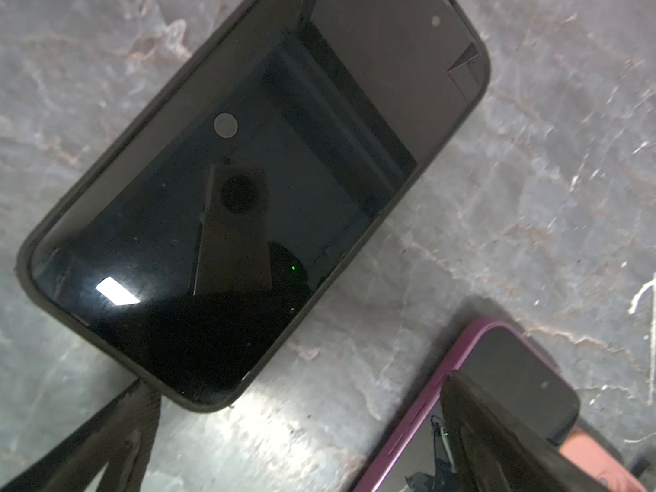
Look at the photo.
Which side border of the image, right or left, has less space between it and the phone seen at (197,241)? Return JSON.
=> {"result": "left"}
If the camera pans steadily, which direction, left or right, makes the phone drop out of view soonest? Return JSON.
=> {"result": "right"}
